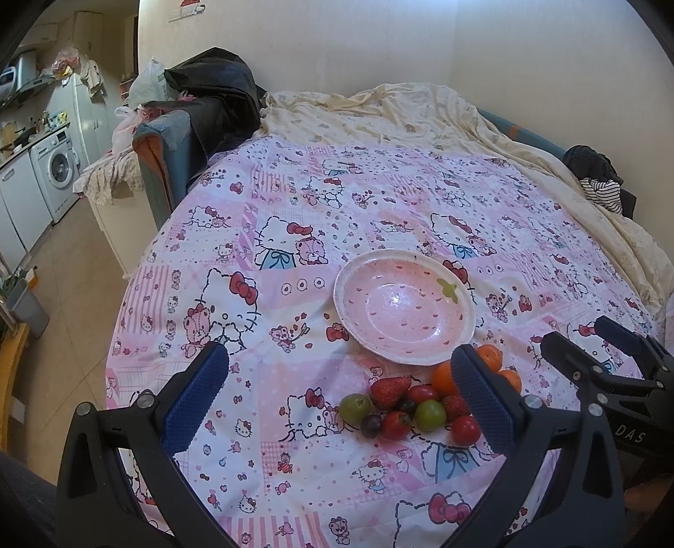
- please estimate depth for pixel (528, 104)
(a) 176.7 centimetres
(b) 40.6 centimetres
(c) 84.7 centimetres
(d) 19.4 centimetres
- c
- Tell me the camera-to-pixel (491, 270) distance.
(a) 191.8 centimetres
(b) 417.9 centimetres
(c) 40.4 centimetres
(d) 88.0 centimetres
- c
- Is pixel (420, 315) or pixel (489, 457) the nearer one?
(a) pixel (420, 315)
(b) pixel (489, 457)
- b
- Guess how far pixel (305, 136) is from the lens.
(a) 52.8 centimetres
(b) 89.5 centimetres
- b
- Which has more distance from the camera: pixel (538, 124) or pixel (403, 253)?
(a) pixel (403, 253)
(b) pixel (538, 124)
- b
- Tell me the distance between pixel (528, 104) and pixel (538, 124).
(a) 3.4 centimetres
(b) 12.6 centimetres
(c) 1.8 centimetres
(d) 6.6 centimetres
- b
